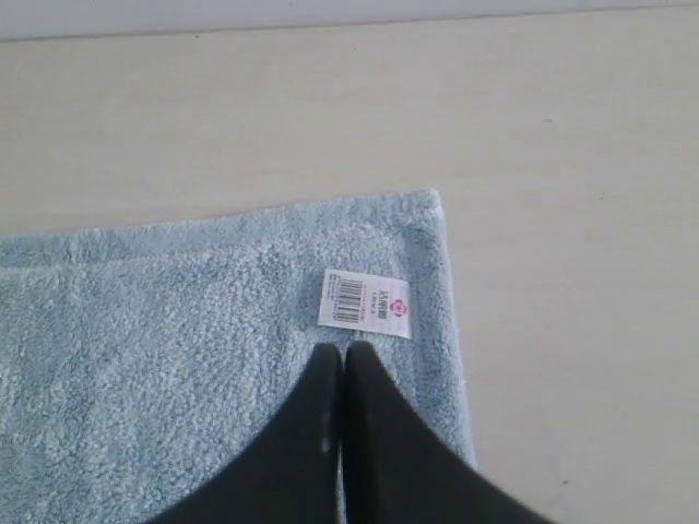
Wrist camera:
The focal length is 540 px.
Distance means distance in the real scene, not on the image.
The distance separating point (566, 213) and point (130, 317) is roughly 24.1 cm.
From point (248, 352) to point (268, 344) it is 1.0 cm.
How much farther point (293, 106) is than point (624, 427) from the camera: 7.2 cm.
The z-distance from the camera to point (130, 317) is 27.7 cm.
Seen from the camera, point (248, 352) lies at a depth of 27.0 cm.
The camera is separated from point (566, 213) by 30.2 cm.
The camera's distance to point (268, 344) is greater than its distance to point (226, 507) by 21.1 cm.
